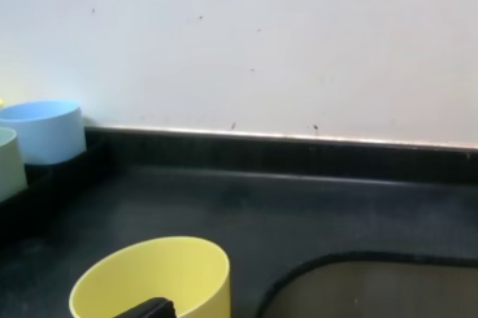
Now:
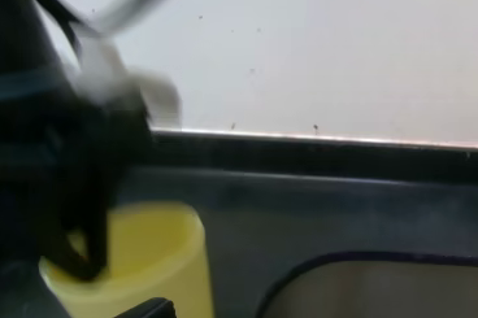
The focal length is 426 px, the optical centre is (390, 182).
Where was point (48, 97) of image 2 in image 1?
moved
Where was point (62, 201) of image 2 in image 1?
moved
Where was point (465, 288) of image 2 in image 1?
[465, 289]
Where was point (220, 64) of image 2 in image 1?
[220, 64]
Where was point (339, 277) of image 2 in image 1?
[339, 277]
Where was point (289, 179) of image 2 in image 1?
[289, 180]
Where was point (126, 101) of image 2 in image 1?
moved
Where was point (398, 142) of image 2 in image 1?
[398, 142]
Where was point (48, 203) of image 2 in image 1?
moved
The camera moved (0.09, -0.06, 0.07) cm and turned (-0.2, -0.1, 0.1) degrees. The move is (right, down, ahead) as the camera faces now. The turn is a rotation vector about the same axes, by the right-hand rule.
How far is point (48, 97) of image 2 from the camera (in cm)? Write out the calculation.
In image 1: it moved, so can't triangulate
Depth by eye ≈ 17.6 cm
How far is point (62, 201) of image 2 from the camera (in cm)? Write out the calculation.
In image 1: it moved, so can't triangulate
Depth by eye ≈ 20.0 cm
